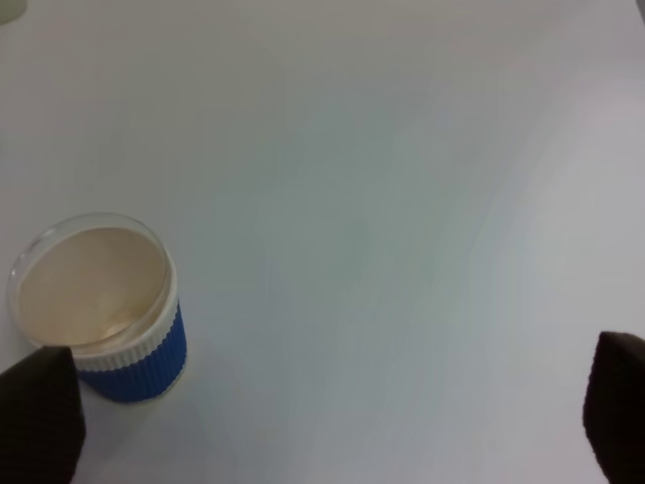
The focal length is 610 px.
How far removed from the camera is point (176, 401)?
347 millimetres

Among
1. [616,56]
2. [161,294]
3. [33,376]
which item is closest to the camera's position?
[33,376]

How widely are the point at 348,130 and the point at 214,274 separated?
17.0 centimetres

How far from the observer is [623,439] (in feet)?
0.366

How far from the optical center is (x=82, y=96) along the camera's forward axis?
1.650 ft

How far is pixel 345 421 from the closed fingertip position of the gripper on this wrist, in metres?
0.234

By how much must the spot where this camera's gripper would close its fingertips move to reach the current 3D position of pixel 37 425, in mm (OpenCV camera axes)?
(-50, -2, -21)

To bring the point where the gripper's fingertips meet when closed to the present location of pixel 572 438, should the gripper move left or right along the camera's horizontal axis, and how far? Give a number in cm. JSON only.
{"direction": "right", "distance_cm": 13.6}

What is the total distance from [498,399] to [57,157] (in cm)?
35.4

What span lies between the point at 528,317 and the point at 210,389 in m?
0.203

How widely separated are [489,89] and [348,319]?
0.864 feet

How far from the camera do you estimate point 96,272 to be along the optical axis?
301mm

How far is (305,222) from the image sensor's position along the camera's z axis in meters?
0.430

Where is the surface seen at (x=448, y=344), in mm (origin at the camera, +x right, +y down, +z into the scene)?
(79, 61, 375)

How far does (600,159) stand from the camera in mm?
477

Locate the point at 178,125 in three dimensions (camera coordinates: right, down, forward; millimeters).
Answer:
(-113, -96, 486)

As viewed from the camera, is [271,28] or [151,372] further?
[271,28]

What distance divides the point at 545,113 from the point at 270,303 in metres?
0.290

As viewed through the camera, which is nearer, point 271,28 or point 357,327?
point 357,327

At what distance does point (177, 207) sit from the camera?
17.11 inches

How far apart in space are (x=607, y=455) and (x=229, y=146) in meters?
0.396

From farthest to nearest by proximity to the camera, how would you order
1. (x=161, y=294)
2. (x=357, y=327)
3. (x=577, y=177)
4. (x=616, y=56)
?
(x=616, y=56), (x=577, y=177), (x=357, y=327), (x=161, y=294)

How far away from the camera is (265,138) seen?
481mm

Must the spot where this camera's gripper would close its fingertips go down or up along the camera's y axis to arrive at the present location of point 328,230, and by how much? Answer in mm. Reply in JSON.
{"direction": "up", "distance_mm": 41}

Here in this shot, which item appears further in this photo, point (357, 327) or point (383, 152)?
point (383, 152)

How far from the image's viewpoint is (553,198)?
0.452 m

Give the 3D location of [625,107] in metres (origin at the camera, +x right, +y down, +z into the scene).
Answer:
(0.257, -0.116, 0.516)
